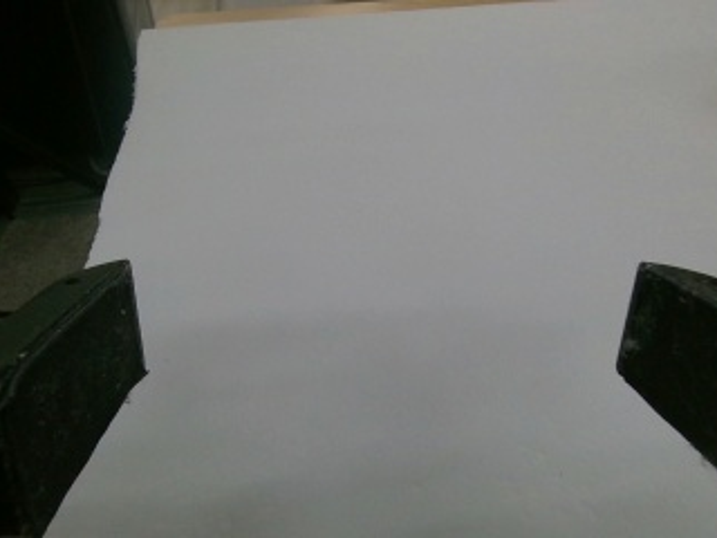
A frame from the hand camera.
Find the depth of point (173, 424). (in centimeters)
14.8
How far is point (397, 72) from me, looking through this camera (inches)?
12.7
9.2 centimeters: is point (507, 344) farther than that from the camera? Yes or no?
Yes.
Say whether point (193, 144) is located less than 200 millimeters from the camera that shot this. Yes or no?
No.
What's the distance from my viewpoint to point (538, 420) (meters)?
0.152
